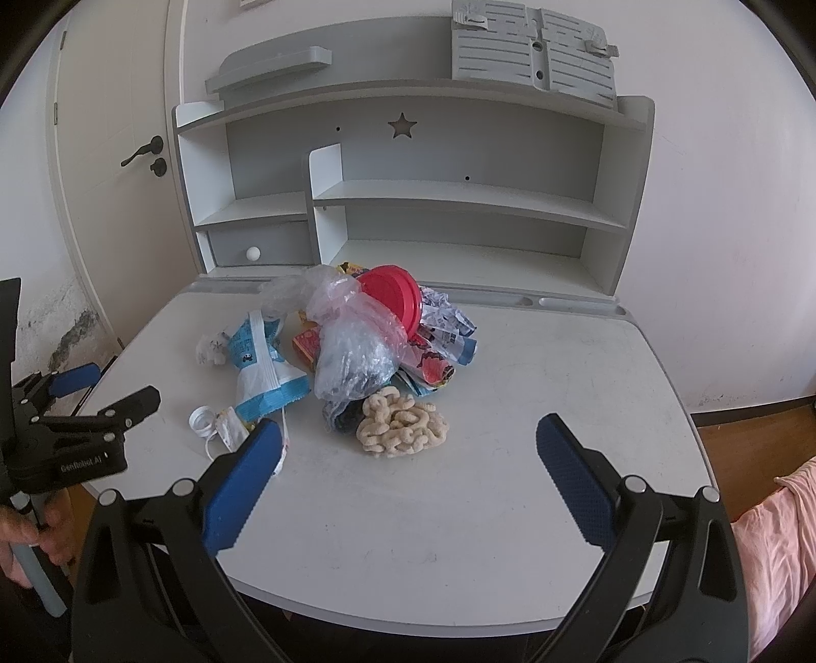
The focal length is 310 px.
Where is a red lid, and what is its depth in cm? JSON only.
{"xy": [389, 284], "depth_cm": 29.6}
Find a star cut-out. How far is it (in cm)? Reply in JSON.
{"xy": [401, 125], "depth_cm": 45.8}
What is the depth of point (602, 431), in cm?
25.7
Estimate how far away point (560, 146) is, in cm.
43.9
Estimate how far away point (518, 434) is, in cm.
26.4
